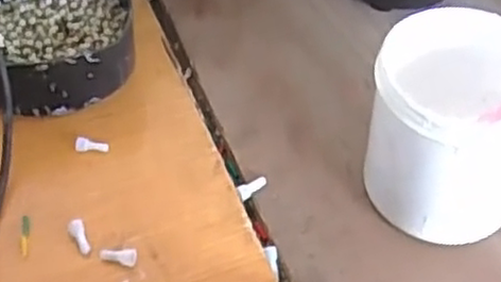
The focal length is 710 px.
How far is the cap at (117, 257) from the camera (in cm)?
40.3
